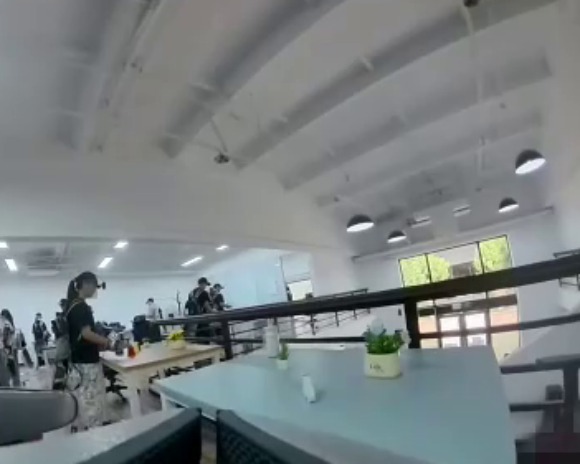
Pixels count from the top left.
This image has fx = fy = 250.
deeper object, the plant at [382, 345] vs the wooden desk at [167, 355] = wooden desk
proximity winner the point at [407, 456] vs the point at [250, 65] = point at [407, 456]
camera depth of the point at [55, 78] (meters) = 1.75
